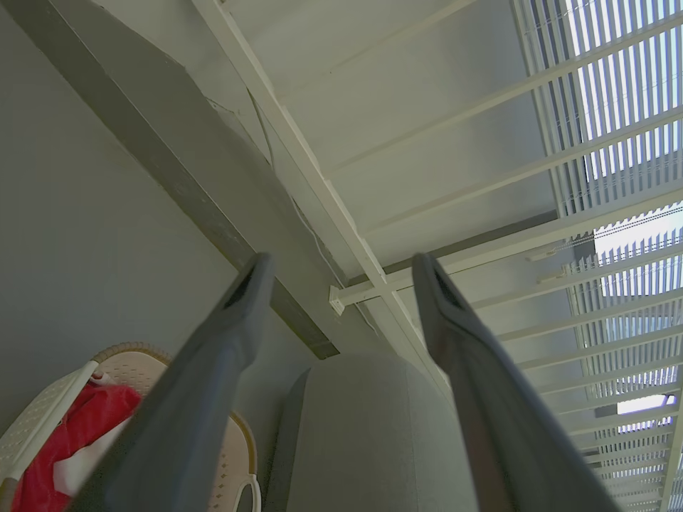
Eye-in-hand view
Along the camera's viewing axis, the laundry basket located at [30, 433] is 28.2 cm out.
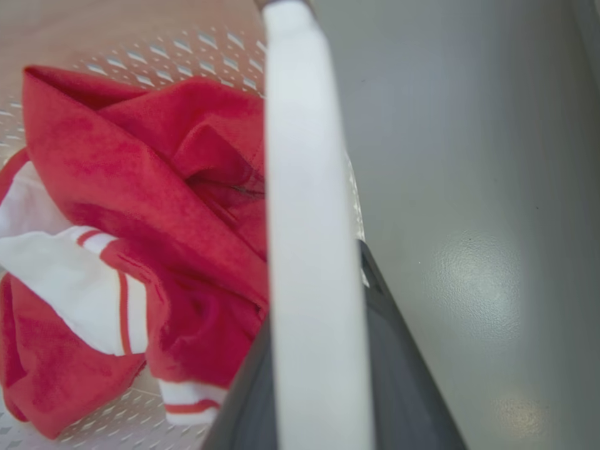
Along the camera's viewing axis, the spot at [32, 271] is 14.6 cm out.
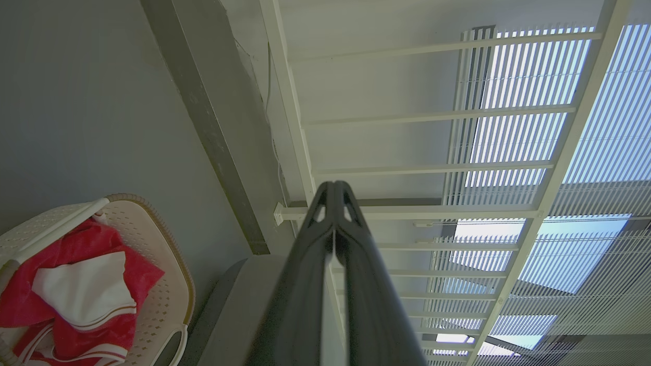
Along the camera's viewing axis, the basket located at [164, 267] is 44.4 cm out.
